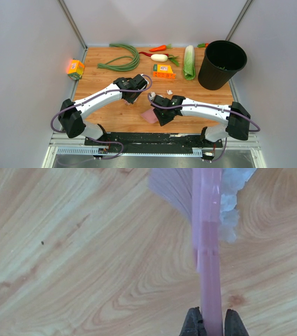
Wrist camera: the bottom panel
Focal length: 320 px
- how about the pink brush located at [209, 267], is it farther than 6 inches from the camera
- no
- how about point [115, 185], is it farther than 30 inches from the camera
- no
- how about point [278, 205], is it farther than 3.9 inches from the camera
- yes
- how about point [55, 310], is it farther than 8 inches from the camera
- yes
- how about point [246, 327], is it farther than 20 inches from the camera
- no
